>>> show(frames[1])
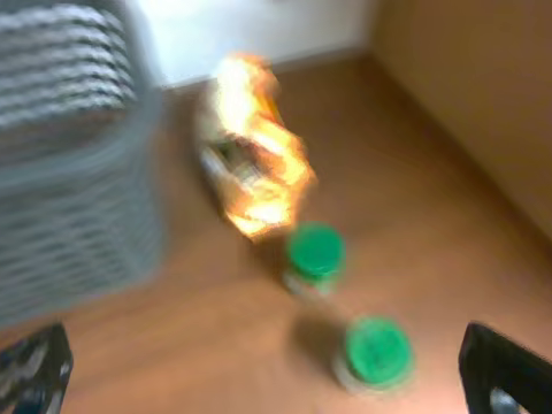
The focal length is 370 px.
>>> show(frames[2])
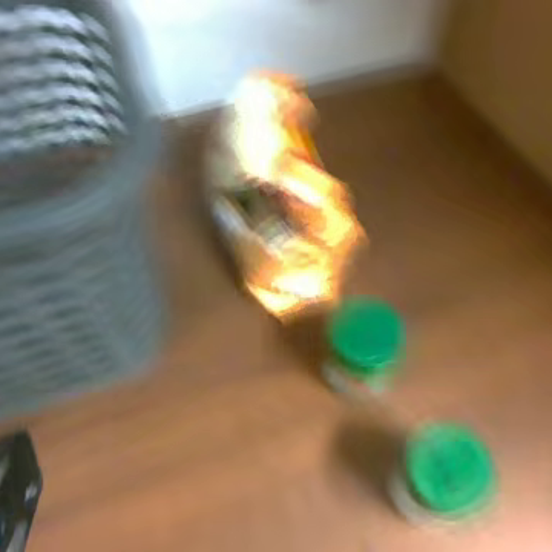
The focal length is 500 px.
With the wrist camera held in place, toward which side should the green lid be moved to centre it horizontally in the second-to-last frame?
left
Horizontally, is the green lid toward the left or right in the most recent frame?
right
